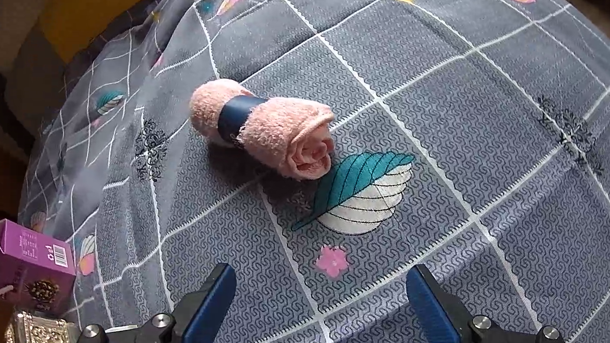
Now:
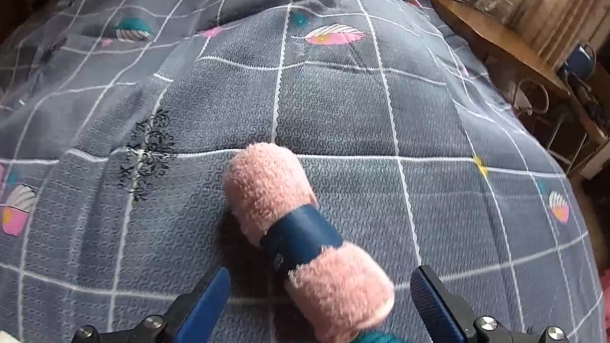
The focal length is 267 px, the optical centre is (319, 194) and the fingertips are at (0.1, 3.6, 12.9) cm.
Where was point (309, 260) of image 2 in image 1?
[244, 121]
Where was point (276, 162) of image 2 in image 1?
[210, 87]
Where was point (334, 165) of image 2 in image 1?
[269, 69]
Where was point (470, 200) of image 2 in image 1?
[397, 22]
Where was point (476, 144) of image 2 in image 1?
out of view
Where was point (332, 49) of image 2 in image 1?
[235, 6]
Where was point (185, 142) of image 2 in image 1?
[171, 127]
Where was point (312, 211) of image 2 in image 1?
[243, 97]
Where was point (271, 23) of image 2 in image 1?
[188, 23]
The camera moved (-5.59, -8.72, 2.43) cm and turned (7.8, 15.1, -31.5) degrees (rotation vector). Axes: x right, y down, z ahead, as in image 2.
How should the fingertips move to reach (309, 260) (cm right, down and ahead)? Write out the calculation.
Same point in image 1: (244, 121)
Lens distortion: small
With the camera's turn undone = (244, 121) rotated by (-7.8, -15.1, 31.5) degrees = (213, 103)
Shift in y = 103 - 260 = -157 px
Pixels from centre = 103 - 194 = -91 px
Depth = (focal length * move down - pixels from centre * move ahead) / shift = (267 * (-8.72) - (-91) * 2.43) / (-157) = (-2328.24 - (-221.13)) / (-157) = -2107.11 / (-157) = 13.4 cm
Right of the camera = (x - centre x) * depth / focal length = (309 - 319) * 13.4 / 267 = -0.5 cm
Down from the camera = (y - centre y) * depth / focal length = (260 - 194) * 13.4 / 267 = 3.3 cm
From the fingertips = (right, down, depth) - fingertips = (-0.5, 3.3, 13.4) - (0.1, 3.6, 12.9) = (-0.6, -0.3, 0.5) cm
Between the fingers? maybe
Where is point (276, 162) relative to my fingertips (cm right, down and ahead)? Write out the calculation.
Same point in image 1: (210, 87)
Lens distortion: too large to triangulate
Depth by eye: about 15.0 cm
Right of the camera = (x - centre x) * depth / focal length = (276 - 319) * 15.0 / 267 = -2.4 cm
Down from the camera = (y - centre y) * depth / focal length = (162 - 194) * 15.0 / 267 = -1.8 cm
From the fingertips = (right, down, depth) - fingertips = (-2.4, -1.8, 15.0) - (0.1, 3.6, 12.9) = (-2.5, -5.4, 2.1) cm
Between the fingers? no
